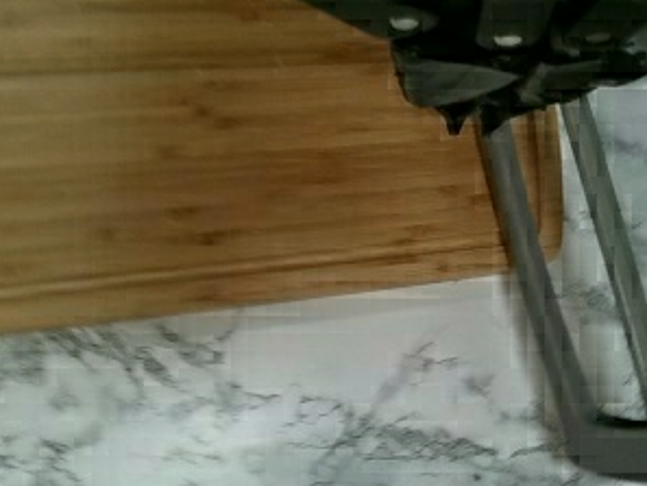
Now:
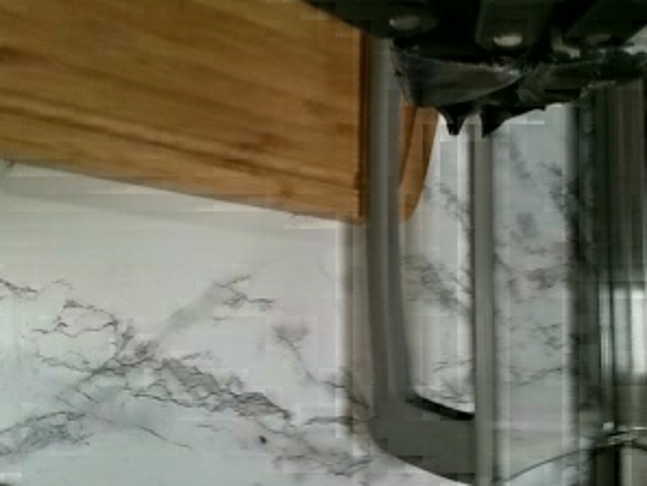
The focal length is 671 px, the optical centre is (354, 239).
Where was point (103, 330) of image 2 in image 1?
[332, 413]
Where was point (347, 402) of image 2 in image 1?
[544, 431]
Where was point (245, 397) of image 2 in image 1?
[453, 444]
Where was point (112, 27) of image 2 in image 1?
[280, 189]
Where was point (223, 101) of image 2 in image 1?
[373, 214]
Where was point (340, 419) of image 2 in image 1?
[542, 447]
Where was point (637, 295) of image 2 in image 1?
out of view
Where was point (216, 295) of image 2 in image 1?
[409, 365]
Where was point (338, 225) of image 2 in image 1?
[495, 280]
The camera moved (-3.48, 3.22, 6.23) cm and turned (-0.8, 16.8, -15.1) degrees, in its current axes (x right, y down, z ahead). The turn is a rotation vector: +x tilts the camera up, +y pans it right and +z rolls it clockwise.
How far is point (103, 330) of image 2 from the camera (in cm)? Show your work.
In image 1: (332, 413)
Lens distortion: small
Corrected for the turn = (332, 413) rotated by (0.8, -16.8, 15.1) degrees = (82, 375)
Disparity in y = 375 - 330 = 45 px
Pixels from centre = 375 - 239 = 136 px
Depth = (focal length * move down - pixels from centre * move ahead) / disparity = (671 * 3.22 - 136 * 6.23) / 45 = (2160.62 - 847.28) / 45 = 1313.34 / 45 = 29.2 cm
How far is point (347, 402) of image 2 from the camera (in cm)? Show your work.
In image 1: (544, 431)
Lens distortion: small
Corrected for the turn = (544, 431) rotated by (0.8, -16.8, 15.1) degrees = (291, 432)
Disparity in x = 291 - 347 = -56 px
Pixels from centre = 291 - 354 = -63 px
Depth = (focal length * move right - pixels from centre * move ahead) / disparity = (671 * (-3.48) - (-63) * 6.23) / (-56) = (-2335.08 - (-392.49)) / (-56) = -1942.59 / (-56) = 34.7 cm
